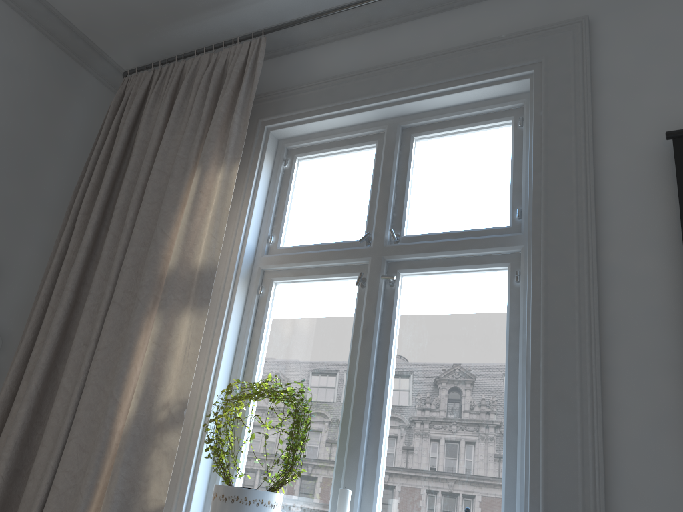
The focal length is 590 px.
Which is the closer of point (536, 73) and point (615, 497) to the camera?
point (615, 497)

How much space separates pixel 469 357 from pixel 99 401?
1.20 metres

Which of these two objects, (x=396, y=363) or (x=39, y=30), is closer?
(x=396, y=363)

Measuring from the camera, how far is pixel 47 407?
2.08 m

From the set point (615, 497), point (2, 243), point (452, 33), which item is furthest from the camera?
point (2, 243)

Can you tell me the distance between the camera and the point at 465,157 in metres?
2.11

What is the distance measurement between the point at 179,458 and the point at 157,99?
149 centimetres

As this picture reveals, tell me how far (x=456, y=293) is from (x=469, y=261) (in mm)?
110

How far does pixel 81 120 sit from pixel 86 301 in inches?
44.3

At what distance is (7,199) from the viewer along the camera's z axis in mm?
2495

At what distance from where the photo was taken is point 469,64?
2.09m

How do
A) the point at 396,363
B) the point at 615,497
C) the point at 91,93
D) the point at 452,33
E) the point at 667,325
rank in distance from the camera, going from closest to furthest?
the point at 615,497
the point at 667,325
the point at 396,363
the point at 452,33
the point at 91,93

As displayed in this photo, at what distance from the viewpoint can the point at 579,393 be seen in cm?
150

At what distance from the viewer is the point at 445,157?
7.07 feet

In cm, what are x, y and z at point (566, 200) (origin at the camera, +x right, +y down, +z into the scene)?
(65, -19, 172)

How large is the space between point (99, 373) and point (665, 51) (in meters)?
2.06

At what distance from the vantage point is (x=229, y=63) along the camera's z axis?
2.42m

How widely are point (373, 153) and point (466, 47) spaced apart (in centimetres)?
51

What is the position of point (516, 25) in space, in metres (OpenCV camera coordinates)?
(0.62, -0.85, 2.09)

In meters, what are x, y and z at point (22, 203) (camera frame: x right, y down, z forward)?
(-1.38, -0.28, 2.55)

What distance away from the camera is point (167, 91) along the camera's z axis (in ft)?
8.25

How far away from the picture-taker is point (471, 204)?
6.64 feet

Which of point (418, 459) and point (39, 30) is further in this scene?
point (39, 30)
